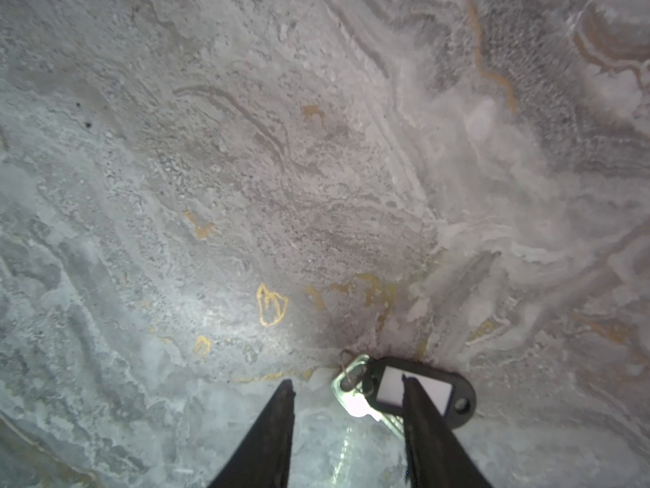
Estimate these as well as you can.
Prompt: In this image, is the spot at (297, 114) over 200 millimetres away from the camera?
Response: no

Prompt: How far does the spot at (229, 73) lie from the point of view of this shot? Use a full sentence.
Response: The distance between the camera and the spot at (229, 73) comes out to 110 millimetres.

Prompt: Roughly how far is the spot at (590, 285) from the spot at (336, 282) in the actual scene? Use a full sentence.
Response: The estimated distance from the spot at (336, 282) to the spot at (590, 285) is 104 millimetres.

Prompt: How far does the spot at (200, 147) lie from the point of view of this shot? Use a full sentence.
Response: The camera is separated from the spot at (200, 147) by 114 millimetres.

Prompt: Let me check the distance from the spot at (140, 295) to the spot at (229, 73). Use a full sentence.
Response: The distance separating the spot at (140, 295) and the spot at (229, 73) is roughly 93 millimetres.

Prompt: Give me the depth of the spot at (590, 285). Use a full sentence.
Response: The spot at (590, 285) appears at a camera distance of 103 millimetres.

